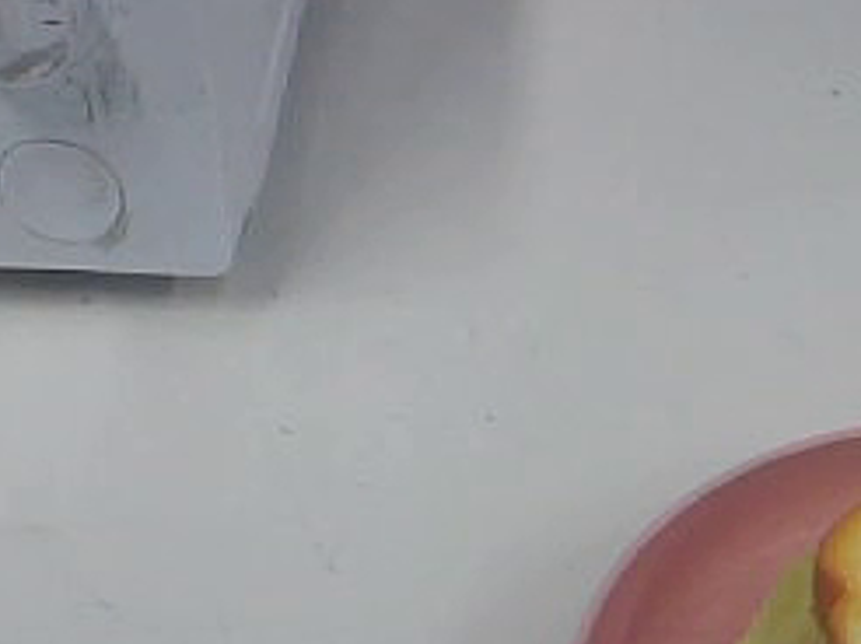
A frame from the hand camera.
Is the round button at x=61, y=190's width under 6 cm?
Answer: Yes
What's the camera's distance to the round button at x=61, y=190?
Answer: About 49.6 cm from the camera.
